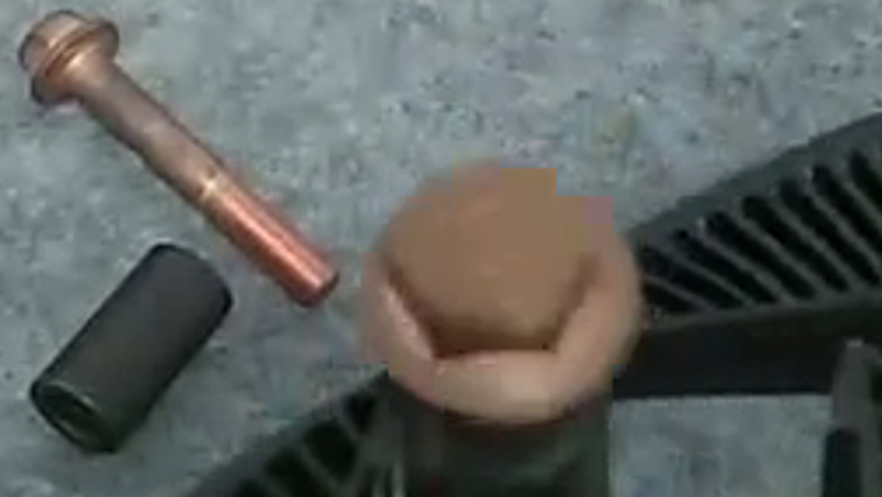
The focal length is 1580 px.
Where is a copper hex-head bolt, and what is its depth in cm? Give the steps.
Position in the image: (498, 278)
Endpoints: (386, 232), (624, 358)
Size in pixels = sqrt((624 - 386)^2 + (358 - 232)^2) = 269 px
Actual size: about 2.1 cm
Depth = focal length * actual size / size in pixels = 1580 * 2.1 / 269 = 12.3 cm
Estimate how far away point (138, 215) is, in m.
0.299
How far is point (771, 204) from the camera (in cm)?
16.0
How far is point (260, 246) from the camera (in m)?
0.293
